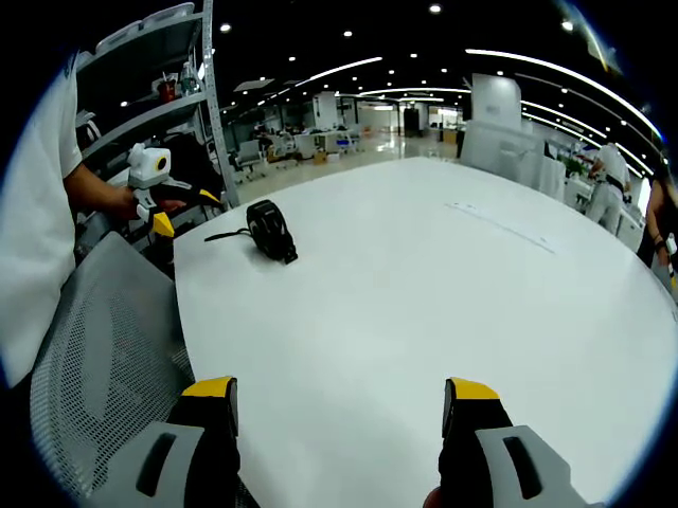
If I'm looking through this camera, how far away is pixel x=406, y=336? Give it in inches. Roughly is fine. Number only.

8

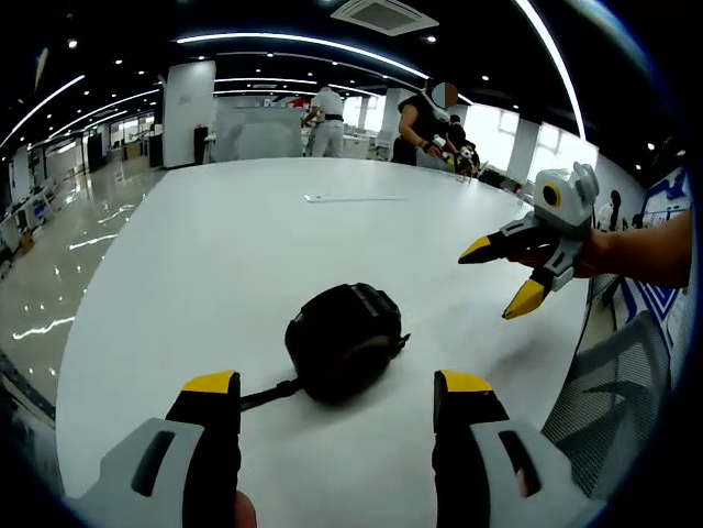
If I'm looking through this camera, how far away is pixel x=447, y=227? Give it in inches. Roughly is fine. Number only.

21

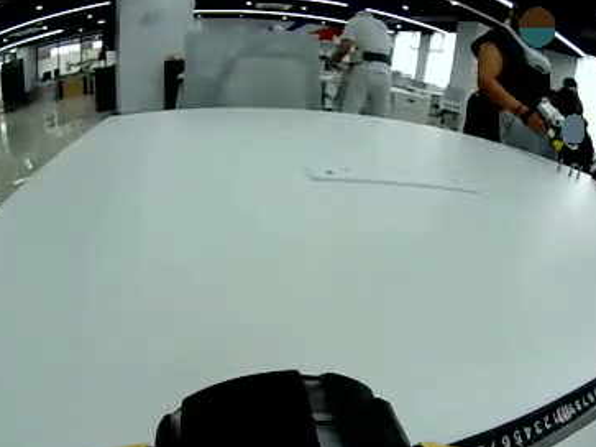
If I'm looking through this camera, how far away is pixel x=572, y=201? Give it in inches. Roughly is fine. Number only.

27

